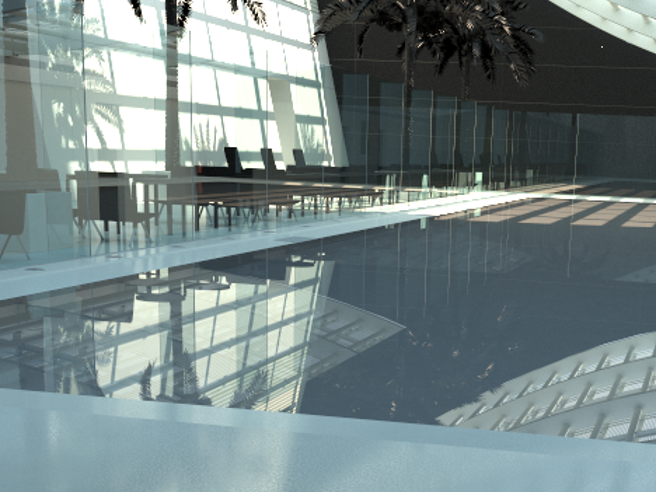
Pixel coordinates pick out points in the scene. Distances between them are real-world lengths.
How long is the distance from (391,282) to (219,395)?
20.6 ft

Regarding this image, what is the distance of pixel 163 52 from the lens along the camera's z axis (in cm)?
1592

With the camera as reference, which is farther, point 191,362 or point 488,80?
point 488,80

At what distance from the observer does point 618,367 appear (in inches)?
316

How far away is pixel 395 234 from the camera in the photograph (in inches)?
795

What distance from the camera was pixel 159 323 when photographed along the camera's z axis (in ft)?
31.2

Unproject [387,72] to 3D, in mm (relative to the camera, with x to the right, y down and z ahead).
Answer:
(2148, -5942, 44712)

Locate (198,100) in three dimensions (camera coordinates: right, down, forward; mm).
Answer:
(-1666, -1846, 16960)

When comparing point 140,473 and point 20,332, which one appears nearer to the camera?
point 140,473

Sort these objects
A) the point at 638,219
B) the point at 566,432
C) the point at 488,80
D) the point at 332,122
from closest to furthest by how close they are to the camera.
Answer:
the point at 566,432, the point at 332,122, the point at 638,219, the point at 488,80

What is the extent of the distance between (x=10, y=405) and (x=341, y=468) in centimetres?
206

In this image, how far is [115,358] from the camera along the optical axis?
7.93 meters

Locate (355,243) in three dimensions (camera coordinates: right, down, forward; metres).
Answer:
(0.40, -0.03, 18.10)

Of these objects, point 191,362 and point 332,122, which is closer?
point 191,362

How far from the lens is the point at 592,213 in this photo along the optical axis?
98.9ft

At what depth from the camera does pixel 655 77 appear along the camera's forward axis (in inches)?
1653

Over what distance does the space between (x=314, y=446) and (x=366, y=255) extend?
10.6 meters

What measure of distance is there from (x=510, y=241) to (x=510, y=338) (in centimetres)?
1044

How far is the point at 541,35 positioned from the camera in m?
40.2

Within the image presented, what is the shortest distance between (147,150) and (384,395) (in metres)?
9.19

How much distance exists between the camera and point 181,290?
11633 mm

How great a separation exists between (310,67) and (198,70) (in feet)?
15.4

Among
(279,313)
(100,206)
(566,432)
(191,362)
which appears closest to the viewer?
(566,432)
